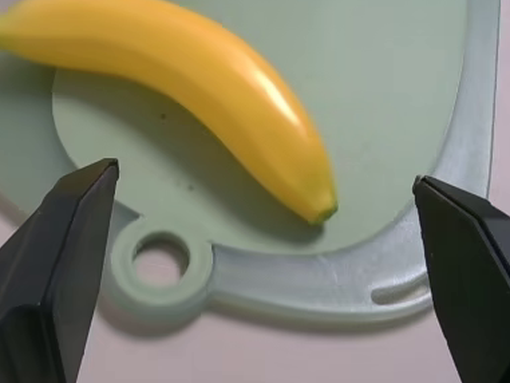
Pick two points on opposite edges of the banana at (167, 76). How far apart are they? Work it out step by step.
Real size ≈ 13.1 cm
Endpoints: (16, 5), (326, 152)
Size in the image = √((326 - 16)² + (152 - 5)²) = 343 px
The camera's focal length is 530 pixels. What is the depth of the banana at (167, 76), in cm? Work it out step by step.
Depth = focal length · real size / size in the image = 530 · 13.1 / 343 = 20.2 cm
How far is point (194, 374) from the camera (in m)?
0.16
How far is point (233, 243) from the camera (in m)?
0.18
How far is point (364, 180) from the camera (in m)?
0.20
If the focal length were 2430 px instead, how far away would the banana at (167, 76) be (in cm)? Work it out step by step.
Depth = focal length · real size / size in the image = 2430 · 13.1 / 343 = 92.8 cm
